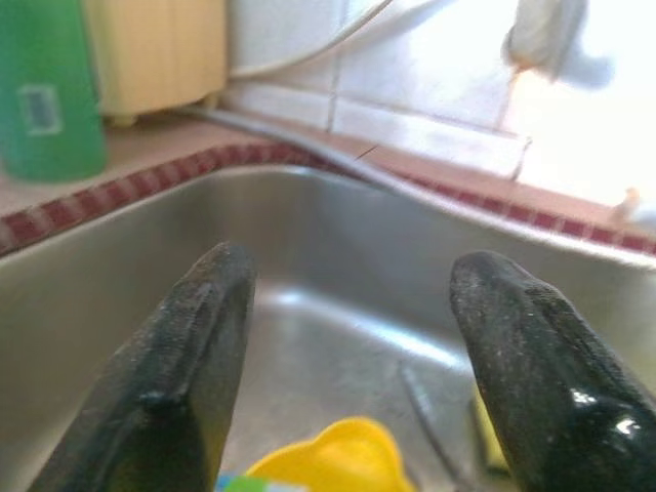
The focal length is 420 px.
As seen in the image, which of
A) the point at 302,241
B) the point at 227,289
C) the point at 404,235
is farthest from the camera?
the point at 302,241

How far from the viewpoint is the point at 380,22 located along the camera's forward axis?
0.370 metres

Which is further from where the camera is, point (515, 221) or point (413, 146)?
point (413, 146)

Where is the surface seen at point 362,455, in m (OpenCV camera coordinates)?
(0.019, 0.122, 0.234)

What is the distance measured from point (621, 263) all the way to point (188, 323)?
12.03 inches

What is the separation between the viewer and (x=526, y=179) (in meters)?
0.369

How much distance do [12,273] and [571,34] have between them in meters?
0.406

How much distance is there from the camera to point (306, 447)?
0.778 ft

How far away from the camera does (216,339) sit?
0.069 meters

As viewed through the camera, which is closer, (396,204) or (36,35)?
(36,35)

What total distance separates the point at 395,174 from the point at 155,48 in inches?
8.75

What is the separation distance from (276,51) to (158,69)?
0.426ft

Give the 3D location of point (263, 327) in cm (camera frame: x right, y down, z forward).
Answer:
(-6.1, 8.1, 38.6)

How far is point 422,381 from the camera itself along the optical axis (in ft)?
1.176

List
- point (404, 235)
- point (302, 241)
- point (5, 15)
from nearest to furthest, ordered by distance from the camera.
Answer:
point (5, 15), point (404, 235), point (302, 241)

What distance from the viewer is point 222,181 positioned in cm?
34.2

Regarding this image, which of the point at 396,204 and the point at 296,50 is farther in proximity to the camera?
the point at 296,50

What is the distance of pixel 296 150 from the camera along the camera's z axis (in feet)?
1.223

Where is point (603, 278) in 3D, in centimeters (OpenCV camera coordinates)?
(19.2, 2.6, 28.8)

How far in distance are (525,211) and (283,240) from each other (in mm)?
205

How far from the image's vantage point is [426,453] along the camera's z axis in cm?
30.2

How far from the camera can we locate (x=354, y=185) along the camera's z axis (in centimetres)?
34.8

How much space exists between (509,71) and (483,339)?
329 millimetres
